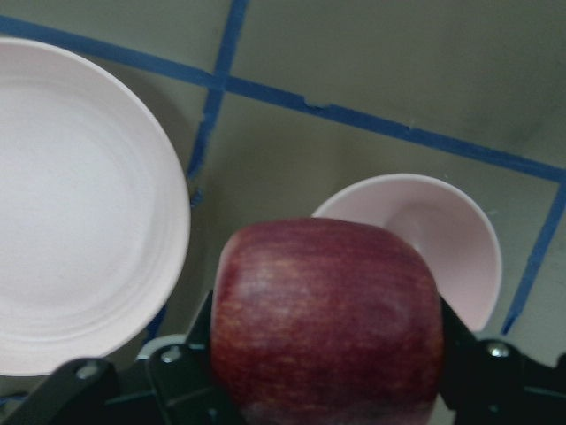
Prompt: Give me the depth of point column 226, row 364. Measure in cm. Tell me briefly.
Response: 11.2 centimeters.

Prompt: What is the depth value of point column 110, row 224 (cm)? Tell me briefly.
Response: Roughly 26.5 centimeters from the viewpoint.

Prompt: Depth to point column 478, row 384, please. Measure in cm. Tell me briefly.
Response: Roughly 10.0 centimeters from the viewpoint.

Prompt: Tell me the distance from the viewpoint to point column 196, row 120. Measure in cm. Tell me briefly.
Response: Approximately 26.0 centimeters.

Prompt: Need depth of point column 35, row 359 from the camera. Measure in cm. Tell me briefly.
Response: About 26.0 centimeters.

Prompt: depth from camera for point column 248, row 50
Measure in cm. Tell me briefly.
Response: 25.5 centimeters, roughly.

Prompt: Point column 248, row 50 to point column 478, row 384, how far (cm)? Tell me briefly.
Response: 22.2 centimeters

